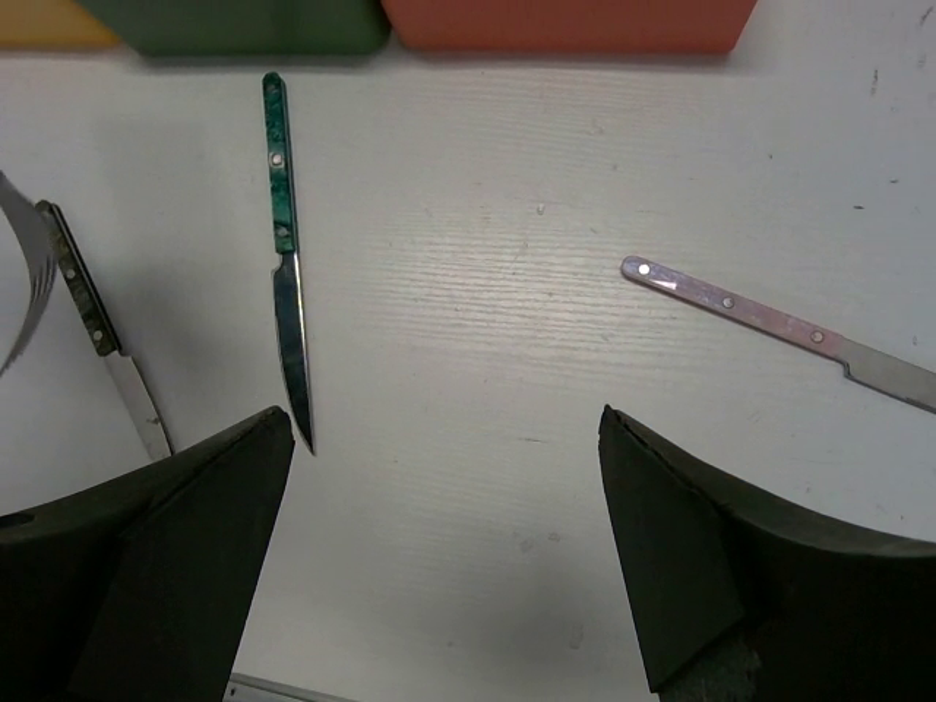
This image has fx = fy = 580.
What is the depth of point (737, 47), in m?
0.31
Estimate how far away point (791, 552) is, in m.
0.06
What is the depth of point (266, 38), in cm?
34.2
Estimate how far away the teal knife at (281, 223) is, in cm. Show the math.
Physical span ≈ 22.0 cm
Endpoints: (270, 73), (298, 429)
Span in pixels = √((298 − 270)² + (429 − 73)²) = 357 px
Depth = focal length × physical span / span in pixels = 580 × 22.0 / 357 = 35.7 cm
